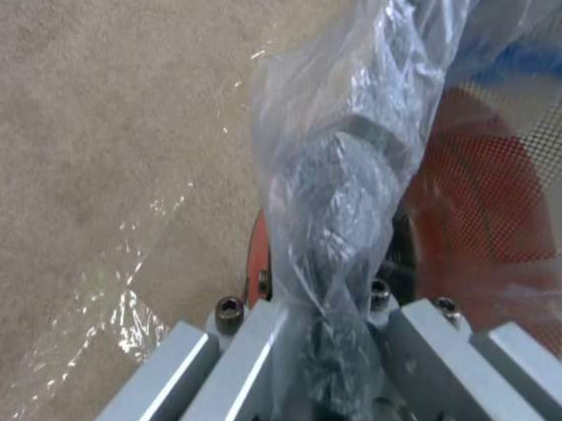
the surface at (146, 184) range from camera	41.2 cm.
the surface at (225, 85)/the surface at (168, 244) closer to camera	The surface at (168, 244).
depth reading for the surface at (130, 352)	36.0 cm.
